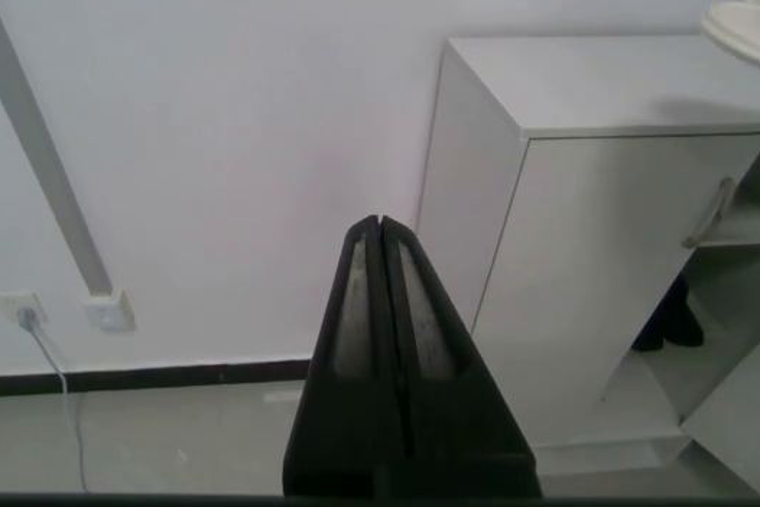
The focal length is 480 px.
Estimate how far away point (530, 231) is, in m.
0.457
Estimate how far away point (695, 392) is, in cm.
81.5
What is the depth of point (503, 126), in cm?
42.7
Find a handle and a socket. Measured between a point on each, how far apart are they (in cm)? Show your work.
Handle: pixel (726, 187), depth ≈ 44.7 cm
Socket: pixel (16, 299), depth ≈ 81.2 cm
Offset in the image plane ≈ 93.4 cm
Depth offset = 81.2 − 44.7 = 36.5 cm
Distance = √(offset in the image plane² + depth offset²) = √(93.4² + 36.5²) = 100.3 cm
